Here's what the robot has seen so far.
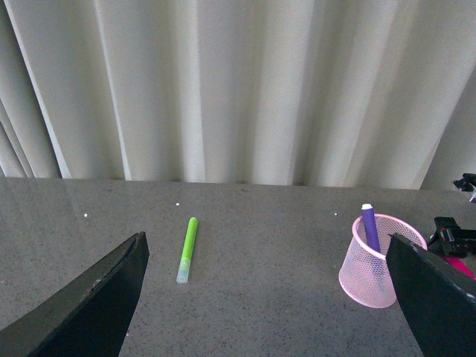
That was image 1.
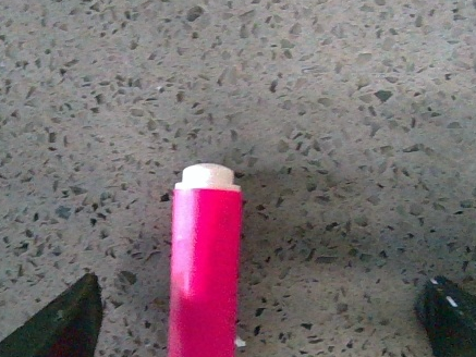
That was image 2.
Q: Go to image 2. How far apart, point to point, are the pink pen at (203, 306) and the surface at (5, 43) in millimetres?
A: 87 mm
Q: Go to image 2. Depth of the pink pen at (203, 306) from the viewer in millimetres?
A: 93 mm
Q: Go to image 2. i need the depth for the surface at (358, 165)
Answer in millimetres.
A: 106 mm
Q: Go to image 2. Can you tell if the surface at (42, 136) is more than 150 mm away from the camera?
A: No
